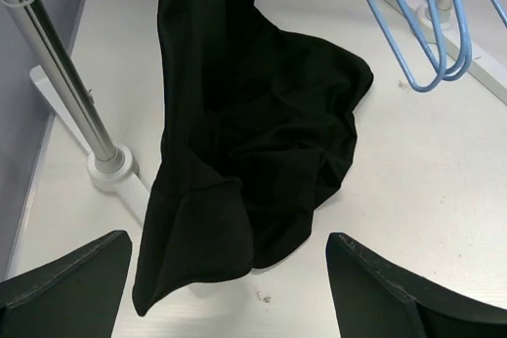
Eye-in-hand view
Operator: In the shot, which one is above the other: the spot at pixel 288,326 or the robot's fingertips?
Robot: the robot's fingertips
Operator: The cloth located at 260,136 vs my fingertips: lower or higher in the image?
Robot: higher
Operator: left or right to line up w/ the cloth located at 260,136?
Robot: right
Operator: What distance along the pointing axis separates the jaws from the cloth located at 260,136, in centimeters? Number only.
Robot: 27.0
